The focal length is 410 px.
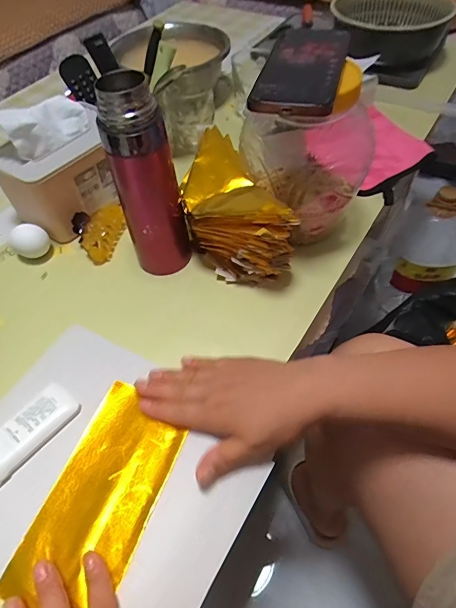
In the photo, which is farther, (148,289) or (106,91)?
(148,289)

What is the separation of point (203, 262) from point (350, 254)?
0.639ft

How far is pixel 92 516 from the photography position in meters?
0.338

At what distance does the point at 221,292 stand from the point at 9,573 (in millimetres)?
322

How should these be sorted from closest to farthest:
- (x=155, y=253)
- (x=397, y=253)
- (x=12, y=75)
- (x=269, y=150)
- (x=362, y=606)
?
(x=155, y=253), (x=269, y=150), (x=362, y=606), (x=397, y=253), (x=12, y=75)

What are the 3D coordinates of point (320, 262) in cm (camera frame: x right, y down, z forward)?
(11.7, -5.3, 51.5)

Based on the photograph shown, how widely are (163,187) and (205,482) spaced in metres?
0.291

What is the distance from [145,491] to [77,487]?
0.059m

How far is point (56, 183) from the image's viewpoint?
495mm

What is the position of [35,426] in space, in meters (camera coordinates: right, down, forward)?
(-0.179, 0.114, 0.377)

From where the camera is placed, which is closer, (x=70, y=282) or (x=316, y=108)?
(x=316, y=108)

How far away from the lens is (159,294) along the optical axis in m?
0.494

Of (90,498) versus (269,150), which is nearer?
(90,498)

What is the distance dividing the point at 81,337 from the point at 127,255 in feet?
0.452

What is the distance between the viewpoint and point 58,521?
33.6cm

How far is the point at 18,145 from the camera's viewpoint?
19.04 inches

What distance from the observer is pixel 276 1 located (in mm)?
1266

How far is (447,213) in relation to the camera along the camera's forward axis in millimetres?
836

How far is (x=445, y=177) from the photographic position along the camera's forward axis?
1394mm

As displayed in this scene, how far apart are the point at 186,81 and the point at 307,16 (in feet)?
1.480

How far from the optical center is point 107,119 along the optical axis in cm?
36.7

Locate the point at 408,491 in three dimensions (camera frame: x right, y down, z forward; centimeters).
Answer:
(17.0, 17.6, 38.3)

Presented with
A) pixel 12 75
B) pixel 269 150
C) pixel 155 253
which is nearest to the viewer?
pixel 155 253
